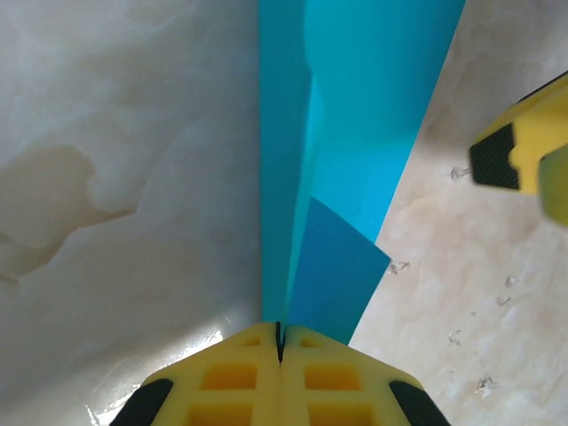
Question: What is the distance between the camera and point (x=474, y=258)?
Answer: 168 millimeters

Question: Say the depth of point (x=423, y=46).
Answer: 141 millimeters

Question: If you measured straight from point (x=423, y=46) to point (x=406, y=285) with a ruler, what would you get?
Answer: 100 millimeters

